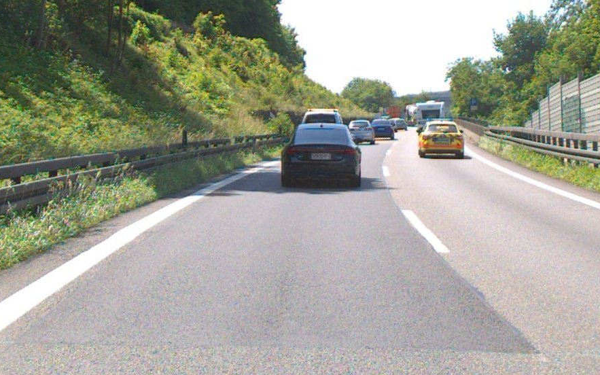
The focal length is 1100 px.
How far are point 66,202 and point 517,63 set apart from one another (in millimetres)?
64480

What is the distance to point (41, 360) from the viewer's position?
696cm

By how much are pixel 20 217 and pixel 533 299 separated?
598 centimetres

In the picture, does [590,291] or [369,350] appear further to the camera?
[590,291]

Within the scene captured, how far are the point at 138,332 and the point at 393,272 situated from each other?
13.4 feet

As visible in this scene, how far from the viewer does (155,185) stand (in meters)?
21.8

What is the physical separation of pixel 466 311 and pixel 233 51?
63273mm

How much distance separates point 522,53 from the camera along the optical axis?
7642 centimetres

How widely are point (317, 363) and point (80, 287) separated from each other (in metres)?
3.59

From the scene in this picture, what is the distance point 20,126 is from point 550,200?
661 inches

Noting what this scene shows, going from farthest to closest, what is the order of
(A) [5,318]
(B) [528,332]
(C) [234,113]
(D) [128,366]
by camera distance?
(C) [234,113]
(A) [5,318]
(B) [528,332]
(D) [128,366]

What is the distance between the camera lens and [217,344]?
24.5 ft

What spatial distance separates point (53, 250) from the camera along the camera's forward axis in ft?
42.0

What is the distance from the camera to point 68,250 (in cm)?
1270

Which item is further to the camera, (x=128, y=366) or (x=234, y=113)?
(x=234, y=113)

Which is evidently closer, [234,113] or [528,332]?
[528,332]

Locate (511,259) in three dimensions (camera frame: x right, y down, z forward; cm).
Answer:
(244, 79, 1278)

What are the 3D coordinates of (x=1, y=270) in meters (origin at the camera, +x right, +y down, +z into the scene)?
(-2.97, 0.78, 10.95)

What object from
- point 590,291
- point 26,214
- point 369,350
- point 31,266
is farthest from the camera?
point 26,214

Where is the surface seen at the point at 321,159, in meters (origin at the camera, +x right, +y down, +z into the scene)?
(0.47, -0.60, 24.11)

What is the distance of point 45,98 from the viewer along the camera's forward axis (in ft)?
125

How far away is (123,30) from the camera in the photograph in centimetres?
4865

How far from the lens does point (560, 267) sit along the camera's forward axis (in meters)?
12.1
